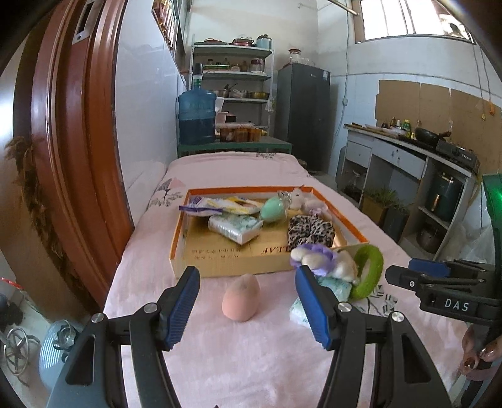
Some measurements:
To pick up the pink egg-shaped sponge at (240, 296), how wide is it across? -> 0.038 meters
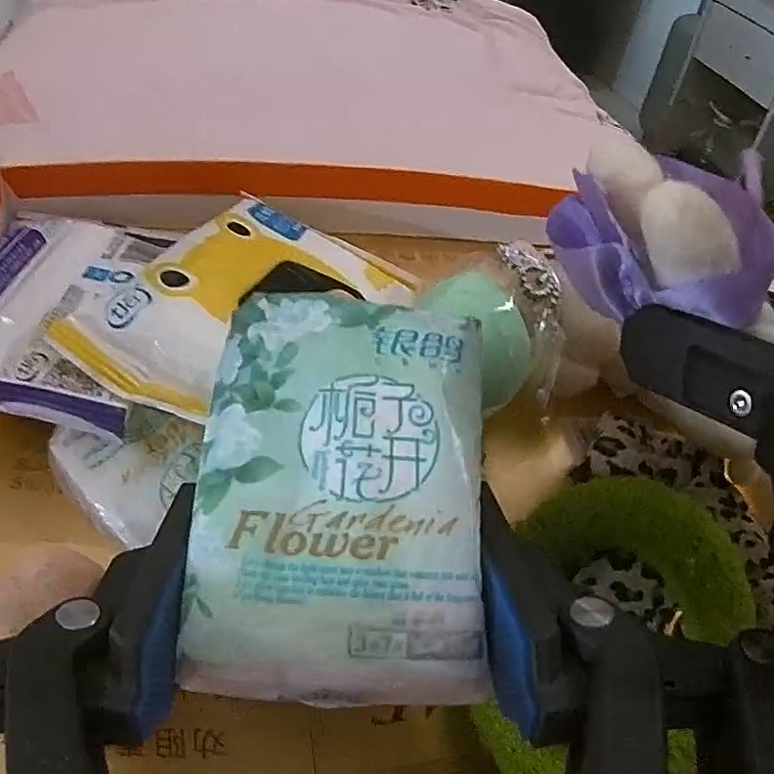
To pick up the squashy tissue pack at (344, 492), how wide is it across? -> 0.048 meters
